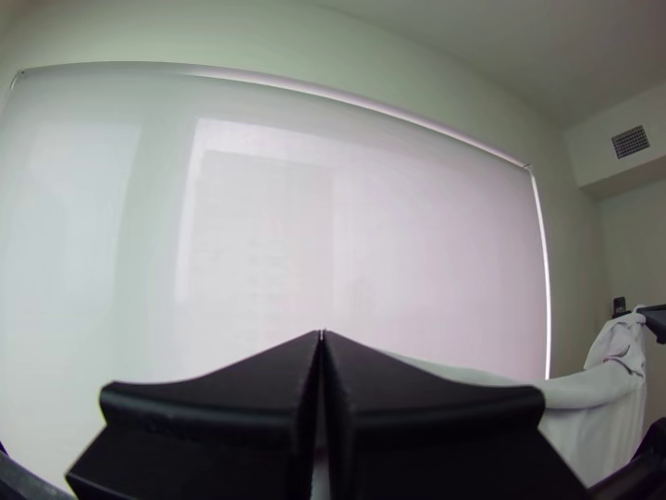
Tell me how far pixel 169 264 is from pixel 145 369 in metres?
0.21

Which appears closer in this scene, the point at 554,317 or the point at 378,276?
the point at 378,276

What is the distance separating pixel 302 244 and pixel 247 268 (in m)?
0.13

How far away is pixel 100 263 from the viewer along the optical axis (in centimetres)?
50.7

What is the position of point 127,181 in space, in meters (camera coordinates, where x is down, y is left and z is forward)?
(-0.146, 0.425, 0.555)

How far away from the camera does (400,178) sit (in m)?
0.81

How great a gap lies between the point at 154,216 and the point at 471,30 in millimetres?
1145

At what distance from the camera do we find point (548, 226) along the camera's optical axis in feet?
3.55

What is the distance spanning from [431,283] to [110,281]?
0.74 metres

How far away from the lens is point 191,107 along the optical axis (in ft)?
2.08

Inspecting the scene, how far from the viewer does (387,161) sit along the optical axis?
0.81 m

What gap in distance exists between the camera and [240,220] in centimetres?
63.3

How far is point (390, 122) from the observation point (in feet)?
2.76

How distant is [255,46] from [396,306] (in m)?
0.77

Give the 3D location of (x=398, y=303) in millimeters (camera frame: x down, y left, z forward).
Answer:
(125, -154, 741)

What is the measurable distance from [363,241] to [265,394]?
0.69 m

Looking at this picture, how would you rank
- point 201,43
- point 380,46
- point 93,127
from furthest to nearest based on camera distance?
point 380,46
point 201,43
point 93,127

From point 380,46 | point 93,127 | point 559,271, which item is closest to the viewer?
point 93,127

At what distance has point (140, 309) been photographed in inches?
20.62

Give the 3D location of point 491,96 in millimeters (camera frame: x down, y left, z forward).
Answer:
(-626, -652, 1083)

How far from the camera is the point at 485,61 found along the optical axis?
0.99 meters

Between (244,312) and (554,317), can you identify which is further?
(554,317)

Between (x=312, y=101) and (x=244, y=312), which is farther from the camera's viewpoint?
(x=312, y=101)
